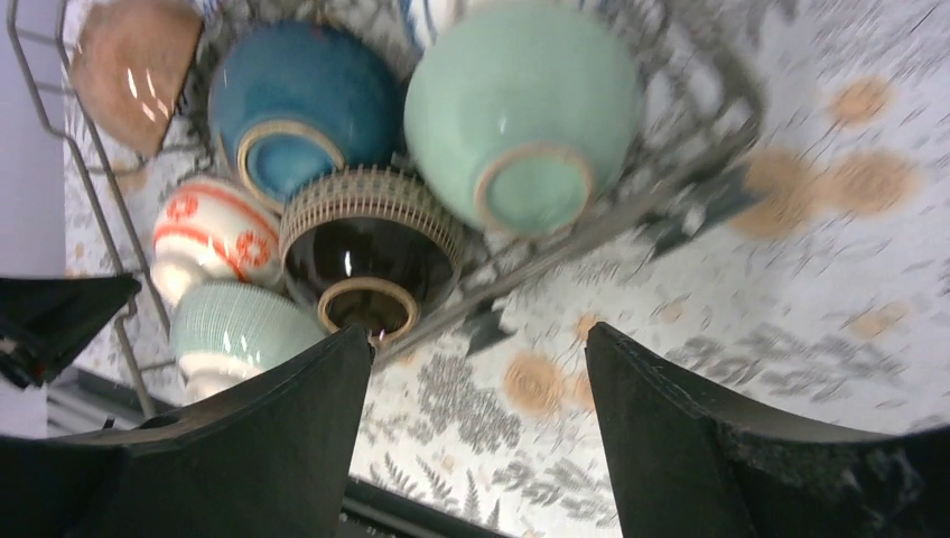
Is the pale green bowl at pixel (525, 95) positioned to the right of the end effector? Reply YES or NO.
YES

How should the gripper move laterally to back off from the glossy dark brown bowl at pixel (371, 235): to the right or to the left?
Right

